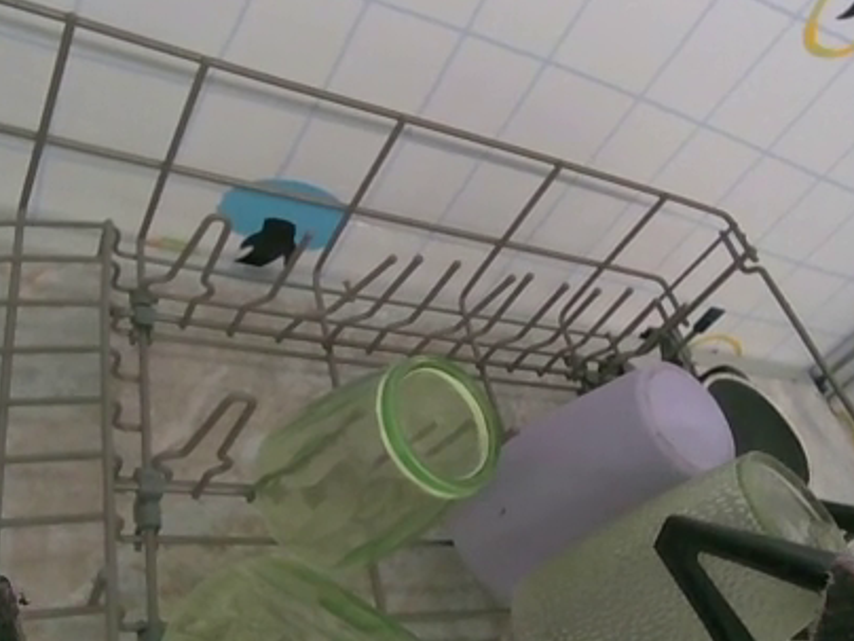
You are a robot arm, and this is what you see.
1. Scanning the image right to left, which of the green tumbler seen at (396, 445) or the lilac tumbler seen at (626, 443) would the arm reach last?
the green tumbler
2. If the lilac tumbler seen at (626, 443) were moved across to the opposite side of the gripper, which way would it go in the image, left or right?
left
